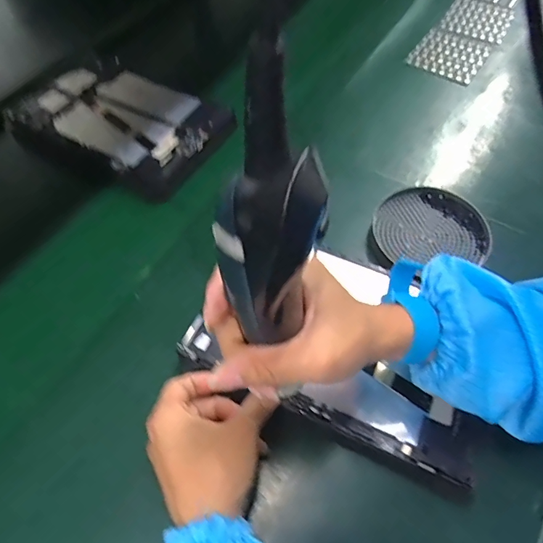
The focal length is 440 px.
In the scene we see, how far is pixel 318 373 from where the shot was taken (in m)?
0.22

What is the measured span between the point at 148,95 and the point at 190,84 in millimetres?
809

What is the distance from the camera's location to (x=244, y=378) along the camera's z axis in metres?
0.22

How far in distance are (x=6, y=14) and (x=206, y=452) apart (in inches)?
49.87

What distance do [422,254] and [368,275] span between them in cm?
6.8

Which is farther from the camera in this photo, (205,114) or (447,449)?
(205,114)

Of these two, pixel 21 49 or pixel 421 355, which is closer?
pixel 421 355

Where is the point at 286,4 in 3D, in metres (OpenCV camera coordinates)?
(0.037, -0.608, 1.003)

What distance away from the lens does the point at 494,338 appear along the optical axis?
282 mm

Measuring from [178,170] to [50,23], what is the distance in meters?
0.97

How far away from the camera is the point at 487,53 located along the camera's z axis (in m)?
0.60

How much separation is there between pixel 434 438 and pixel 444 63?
1.634ft

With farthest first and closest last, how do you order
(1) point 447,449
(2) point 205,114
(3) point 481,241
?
1. (2) point 205,114
2. (3) point 481,241
3. (1) point 447,449

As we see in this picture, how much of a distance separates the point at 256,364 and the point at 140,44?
1.26 meters

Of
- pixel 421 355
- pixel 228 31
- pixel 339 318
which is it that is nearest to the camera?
pixel 339 318

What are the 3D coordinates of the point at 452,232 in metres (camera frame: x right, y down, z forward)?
(0.184, -0.040, 0.440)

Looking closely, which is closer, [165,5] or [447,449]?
[447,449]

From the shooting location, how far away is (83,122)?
53.0 centimetres

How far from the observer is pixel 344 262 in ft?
1.33

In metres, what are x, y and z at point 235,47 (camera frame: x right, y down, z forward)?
(-0.092, -0.591, 1.164)

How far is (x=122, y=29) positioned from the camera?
1.20 meters

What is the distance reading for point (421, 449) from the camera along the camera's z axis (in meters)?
0.31

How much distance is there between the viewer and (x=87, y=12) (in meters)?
1.16
